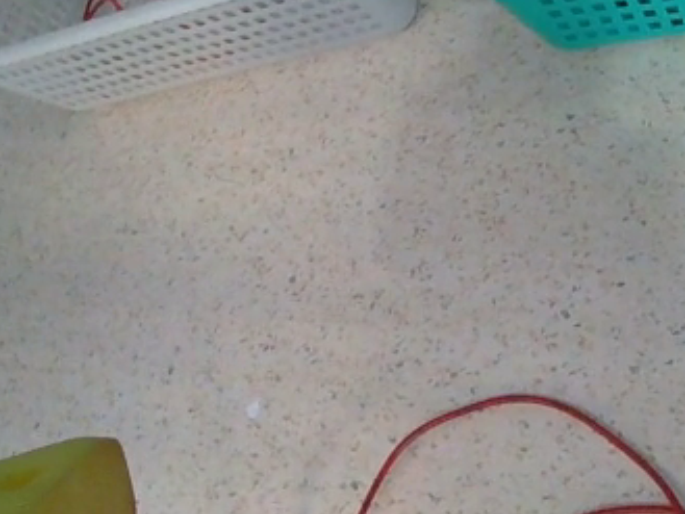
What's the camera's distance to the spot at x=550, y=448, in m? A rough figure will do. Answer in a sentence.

From where the picture was taken, the spot at x=550, y=448 is about 0.35 meters away.

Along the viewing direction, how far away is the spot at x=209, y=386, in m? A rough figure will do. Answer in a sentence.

The estimated depth of the spot at x=209, y=386 from the camera is 0.45 meters.

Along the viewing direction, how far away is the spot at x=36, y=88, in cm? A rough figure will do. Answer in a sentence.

The spot at x=36, y=88 sits 55 centimeters from the camera.

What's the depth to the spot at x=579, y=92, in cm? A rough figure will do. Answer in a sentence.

The spot at x=579, y=92 appears at a camera distance of 40 centimeters.

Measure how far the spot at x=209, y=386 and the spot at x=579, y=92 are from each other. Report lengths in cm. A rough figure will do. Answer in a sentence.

distance from the spot at x=209, y=386 to the spot at x=579, y=92 is roughly 25 centimeters

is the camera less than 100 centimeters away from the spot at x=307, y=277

Yes

